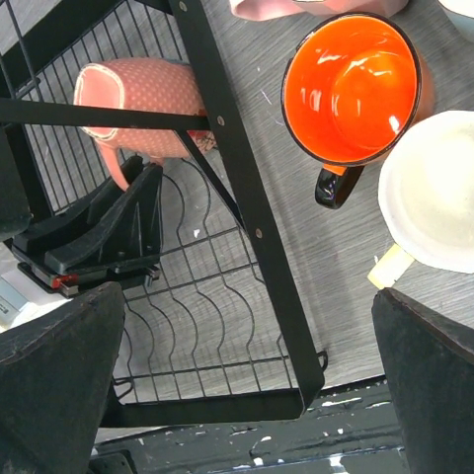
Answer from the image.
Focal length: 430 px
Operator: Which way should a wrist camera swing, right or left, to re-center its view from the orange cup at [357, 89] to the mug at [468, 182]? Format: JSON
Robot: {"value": "right"}
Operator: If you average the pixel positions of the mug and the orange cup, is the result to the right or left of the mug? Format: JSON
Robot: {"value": "left"}
